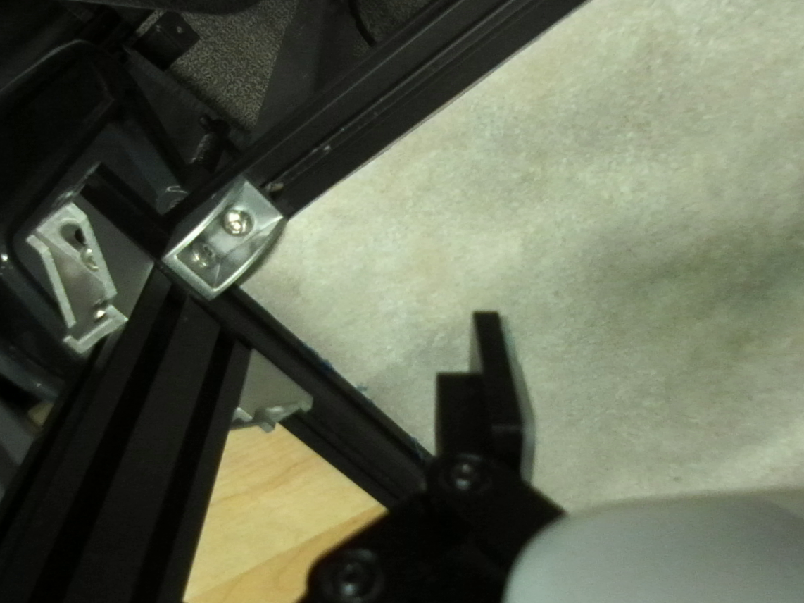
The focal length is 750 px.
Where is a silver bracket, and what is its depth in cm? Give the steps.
Location: (229, 231)
Endpoints: (182, 279), (265, 196)
Size in pixels = sqrt((265 - 182)**2 + (279 - 196)**2) = 117 px
Real size ~ 3.4 cm
Depth = focal length * real size / size in pixels = 750 * 3.4 / 117 = 21.8 cm
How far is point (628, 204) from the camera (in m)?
0.229
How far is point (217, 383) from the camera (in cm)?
21.5
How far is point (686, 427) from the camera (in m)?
0.289
